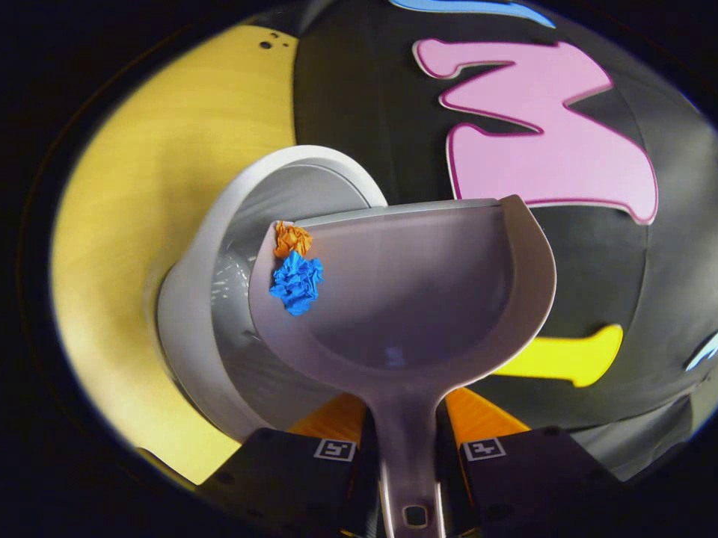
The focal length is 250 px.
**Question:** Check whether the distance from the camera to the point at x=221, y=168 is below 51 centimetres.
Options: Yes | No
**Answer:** Yes

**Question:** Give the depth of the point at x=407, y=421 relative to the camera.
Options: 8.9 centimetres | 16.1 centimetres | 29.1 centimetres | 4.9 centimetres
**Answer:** 8.9 centimetres

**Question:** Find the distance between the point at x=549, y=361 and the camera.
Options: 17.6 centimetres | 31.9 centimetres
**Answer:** 31.9 centimetres

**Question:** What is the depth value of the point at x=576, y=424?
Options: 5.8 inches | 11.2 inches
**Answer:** 11.2 inches

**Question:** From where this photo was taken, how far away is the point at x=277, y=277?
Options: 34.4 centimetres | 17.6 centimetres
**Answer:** 17.6 centimetres

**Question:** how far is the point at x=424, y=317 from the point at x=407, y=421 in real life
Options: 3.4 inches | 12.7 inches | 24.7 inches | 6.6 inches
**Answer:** 3.4 inches

